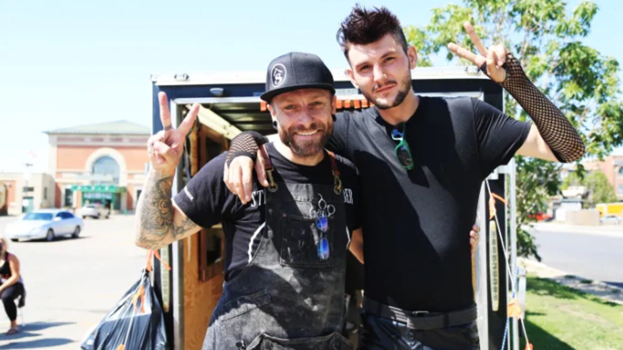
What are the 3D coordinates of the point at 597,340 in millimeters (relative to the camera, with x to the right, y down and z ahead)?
(3673, 2126, 6500)

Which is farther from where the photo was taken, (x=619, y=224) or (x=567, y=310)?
(x=619, y=224)

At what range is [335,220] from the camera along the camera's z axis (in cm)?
204

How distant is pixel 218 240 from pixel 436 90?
2.84 metres

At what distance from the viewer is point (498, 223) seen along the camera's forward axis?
350 centimetres

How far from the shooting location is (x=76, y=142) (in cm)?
5119

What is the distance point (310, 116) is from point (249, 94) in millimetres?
1725

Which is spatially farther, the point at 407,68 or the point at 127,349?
the point at 127,349

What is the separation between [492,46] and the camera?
196 cm

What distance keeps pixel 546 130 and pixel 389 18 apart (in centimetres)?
76

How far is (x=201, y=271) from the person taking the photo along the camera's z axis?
4414 millimetres

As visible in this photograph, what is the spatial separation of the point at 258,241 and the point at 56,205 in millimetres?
55104

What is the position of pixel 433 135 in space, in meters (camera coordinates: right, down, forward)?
(0.49, -0.16, 2.03)

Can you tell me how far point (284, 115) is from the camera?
2.01 meters

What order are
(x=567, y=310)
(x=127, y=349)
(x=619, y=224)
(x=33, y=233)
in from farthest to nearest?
(x=619, y=224) > (x=33, y=233) > (x=567, y=310) > (x=127, y=349)

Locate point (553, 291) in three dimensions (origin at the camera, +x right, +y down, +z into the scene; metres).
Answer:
(4.79, 2.32, 10.04)

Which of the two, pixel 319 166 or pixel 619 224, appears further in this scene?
pixel 619 224

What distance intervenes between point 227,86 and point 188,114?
170 cm

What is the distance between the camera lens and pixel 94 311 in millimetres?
8406

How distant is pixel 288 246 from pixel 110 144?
178ft

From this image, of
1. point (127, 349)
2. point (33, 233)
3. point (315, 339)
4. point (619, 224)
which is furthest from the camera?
point (619, 224)

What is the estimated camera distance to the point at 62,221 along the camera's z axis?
72.2 feet

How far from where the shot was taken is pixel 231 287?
1.97 meters
